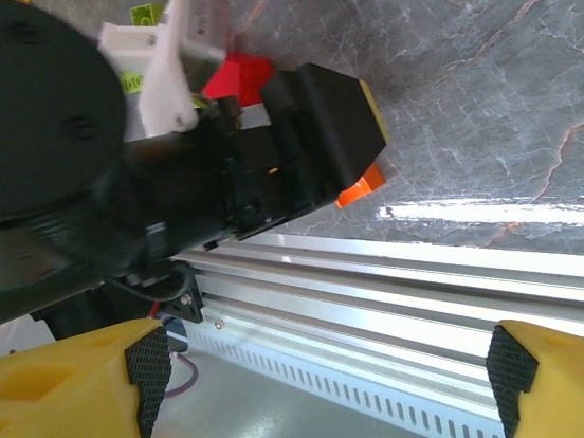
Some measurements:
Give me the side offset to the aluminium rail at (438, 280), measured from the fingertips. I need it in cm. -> right 7.6 cm
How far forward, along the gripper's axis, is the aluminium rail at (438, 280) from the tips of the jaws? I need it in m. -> roughly 0.154 m
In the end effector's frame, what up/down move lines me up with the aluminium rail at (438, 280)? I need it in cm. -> down 11.1 cm
